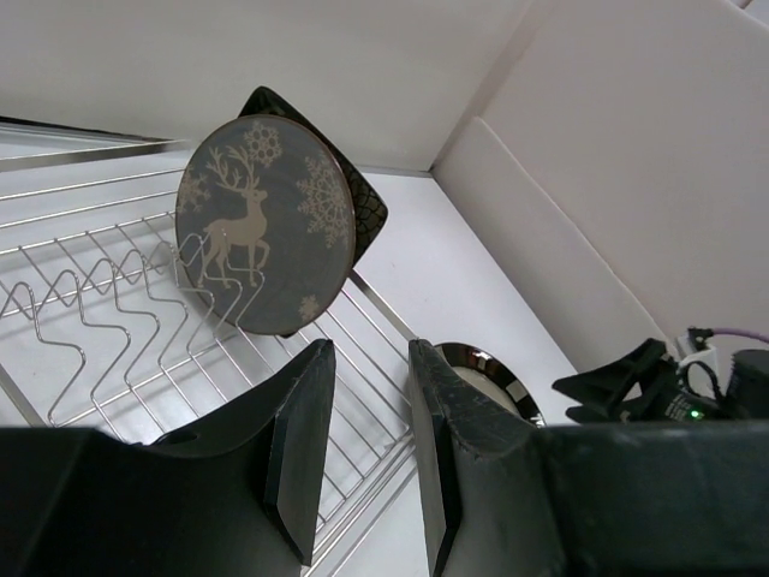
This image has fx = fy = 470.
In the left-right direction, the plate seen at x=266, y=216 is displaced from the claw by 4 in left.
The approach depth from the fingertips to the plate seen at x=266, y=216 is about 10 in.
